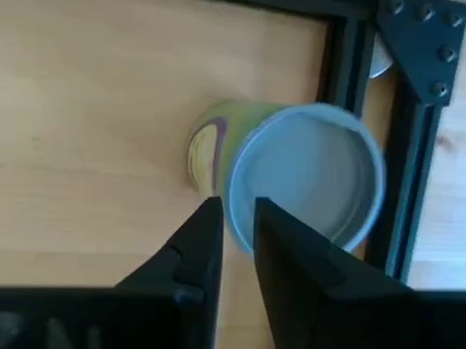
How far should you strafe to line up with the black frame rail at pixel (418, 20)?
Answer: Right by 98 mm
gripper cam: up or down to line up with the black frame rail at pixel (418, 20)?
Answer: Up
